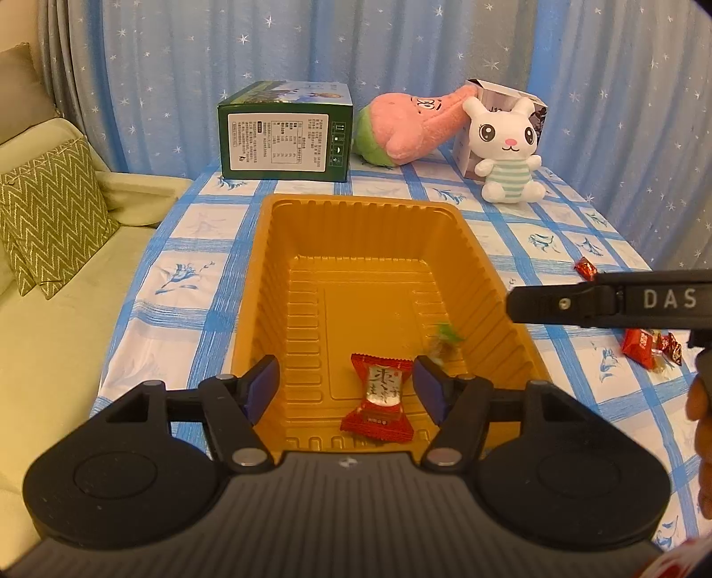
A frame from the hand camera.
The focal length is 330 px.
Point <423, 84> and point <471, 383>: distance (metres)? 0.826 metres
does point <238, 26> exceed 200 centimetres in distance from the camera No
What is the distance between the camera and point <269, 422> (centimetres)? 20.2 centimetres
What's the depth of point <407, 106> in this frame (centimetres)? 52.1 centimetres
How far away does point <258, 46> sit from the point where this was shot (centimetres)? 66.5 centimetres
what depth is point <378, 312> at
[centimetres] 31.8 centimetres
